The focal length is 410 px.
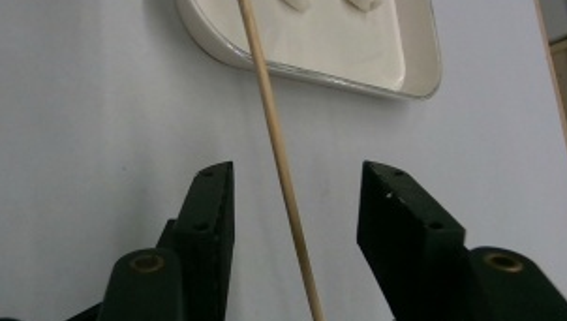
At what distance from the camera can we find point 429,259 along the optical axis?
72mm

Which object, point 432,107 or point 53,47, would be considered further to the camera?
point 432,107

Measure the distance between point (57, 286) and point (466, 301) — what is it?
0.312 ft

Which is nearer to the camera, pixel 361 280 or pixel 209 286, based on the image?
pixel 209 286

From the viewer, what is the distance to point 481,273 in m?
0.064

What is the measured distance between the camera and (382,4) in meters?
0.226

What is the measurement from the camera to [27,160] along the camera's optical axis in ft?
0.338

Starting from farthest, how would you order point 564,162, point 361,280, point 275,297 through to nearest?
1. point 564,162
2. point 361,280
3. point 275,297

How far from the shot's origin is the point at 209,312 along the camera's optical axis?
73 millimetres

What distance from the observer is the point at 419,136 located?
0.749 feet

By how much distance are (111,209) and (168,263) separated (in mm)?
58

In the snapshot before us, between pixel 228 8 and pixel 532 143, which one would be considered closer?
pixel 228 8

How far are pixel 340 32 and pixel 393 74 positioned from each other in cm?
4.1

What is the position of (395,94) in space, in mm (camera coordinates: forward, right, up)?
(187, 50, 30)

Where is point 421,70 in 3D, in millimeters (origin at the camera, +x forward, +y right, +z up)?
(221, 73, 48)

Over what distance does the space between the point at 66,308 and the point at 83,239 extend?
18 millimetres

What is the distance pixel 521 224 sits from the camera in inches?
11.34

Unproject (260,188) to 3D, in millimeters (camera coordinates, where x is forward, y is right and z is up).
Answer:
(151, -9, -10)

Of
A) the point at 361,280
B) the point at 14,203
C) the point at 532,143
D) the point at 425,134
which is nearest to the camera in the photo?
the point at 14,203

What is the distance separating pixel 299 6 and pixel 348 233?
100mm

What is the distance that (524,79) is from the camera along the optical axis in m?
0.349

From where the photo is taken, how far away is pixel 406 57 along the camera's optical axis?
227 millimetres
